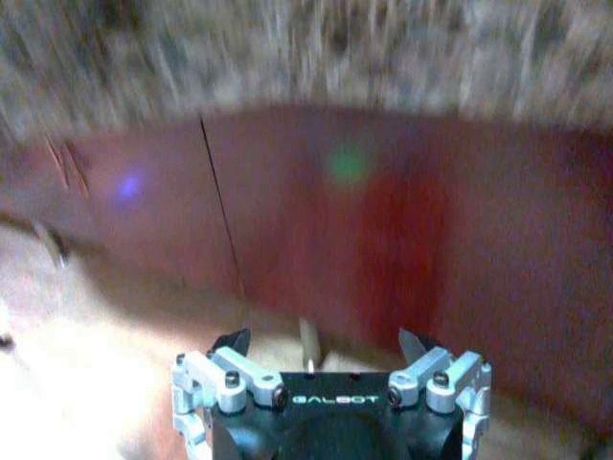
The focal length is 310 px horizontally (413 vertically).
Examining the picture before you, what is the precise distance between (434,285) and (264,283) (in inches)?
13.18

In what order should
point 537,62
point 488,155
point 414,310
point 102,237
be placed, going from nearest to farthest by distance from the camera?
point 537,62
point 488,155
point 414,310
point 102,237

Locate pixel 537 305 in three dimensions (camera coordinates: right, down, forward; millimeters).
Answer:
(319, 73, 432)

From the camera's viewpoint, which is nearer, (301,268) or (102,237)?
(301,268)

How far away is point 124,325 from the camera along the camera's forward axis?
981 mm

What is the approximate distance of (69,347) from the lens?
95.7 cm

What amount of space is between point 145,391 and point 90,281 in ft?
1.580

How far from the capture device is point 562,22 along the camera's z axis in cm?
24.3

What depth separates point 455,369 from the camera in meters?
0.141

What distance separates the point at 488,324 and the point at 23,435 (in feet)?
3.649

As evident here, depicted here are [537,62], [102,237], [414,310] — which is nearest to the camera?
[537,62]

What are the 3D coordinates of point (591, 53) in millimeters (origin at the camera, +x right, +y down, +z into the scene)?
(222, -107, 244)

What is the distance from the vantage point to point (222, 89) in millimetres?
350

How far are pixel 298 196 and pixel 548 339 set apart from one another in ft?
1.326

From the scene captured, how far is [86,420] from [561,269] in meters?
1.054

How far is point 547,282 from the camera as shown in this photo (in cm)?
41.0

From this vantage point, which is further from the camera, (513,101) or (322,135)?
(322,135)

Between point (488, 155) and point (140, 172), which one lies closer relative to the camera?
point (488, 155)

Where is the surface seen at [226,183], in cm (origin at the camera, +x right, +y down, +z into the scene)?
(-14.6, -6.9, 55.3)

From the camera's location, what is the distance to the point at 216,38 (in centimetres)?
32.3

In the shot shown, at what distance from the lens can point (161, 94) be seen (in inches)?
13.71

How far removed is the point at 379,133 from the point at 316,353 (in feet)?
1.596

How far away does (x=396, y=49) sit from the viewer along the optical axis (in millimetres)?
297
